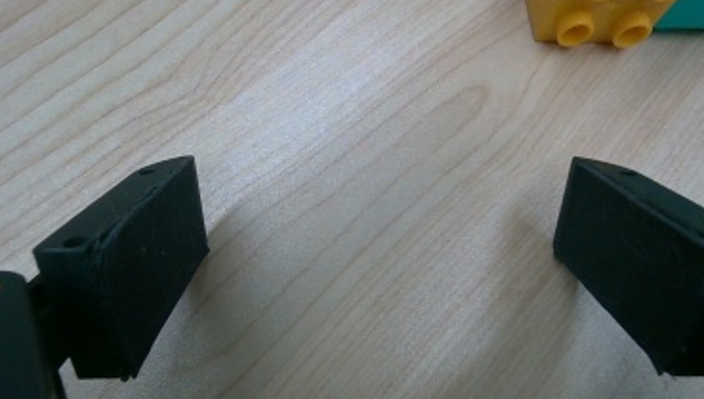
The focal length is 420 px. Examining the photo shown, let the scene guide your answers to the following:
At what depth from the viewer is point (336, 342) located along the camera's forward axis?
91 mm

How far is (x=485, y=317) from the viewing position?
3.66 inches

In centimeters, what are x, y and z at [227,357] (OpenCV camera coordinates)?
(-2.7, 3.4, 8.9)

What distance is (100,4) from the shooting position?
12.8 centimetres

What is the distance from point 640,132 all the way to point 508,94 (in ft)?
0.12

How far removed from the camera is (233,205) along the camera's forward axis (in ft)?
0.34

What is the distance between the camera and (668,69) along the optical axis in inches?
4.73

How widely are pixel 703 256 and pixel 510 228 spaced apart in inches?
1.92

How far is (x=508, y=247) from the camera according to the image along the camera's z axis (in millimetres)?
99

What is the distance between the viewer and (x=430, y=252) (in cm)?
9.9

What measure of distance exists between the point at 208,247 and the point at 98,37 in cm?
7.6

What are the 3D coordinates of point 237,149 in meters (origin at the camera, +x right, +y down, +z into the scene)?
(-0.030, -0.013, 0.109)

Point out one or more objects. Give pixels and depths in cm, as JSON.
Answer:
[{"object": "tabletop", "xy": [352, 157], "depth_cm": 10.8}, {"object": "yellow brick", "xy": [609, 2], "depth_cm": 10.9}]

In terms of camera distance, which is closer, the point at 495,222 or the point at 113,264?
the point at 113,264

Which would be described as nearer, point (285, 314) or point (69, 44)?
point (285, 314)

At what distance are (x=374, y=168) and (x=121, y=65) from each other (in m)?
0.08

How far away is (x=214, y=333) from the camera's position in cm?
9.1
